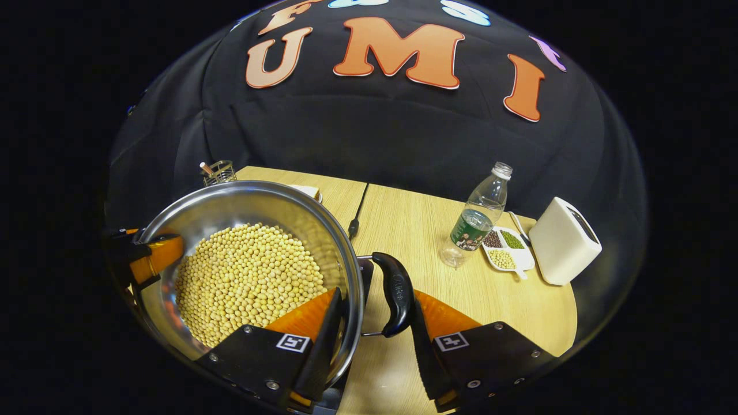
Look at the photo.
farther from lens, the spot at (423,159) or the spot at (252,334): The spot at (423,159)
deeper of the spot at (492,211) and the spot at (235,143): The spot at (235,143)
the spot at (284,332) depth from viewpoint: 2.9 in
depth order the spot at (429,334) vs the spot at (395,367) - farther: The spot at (395,367)
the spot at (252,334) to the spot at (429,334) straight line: 3.2 in
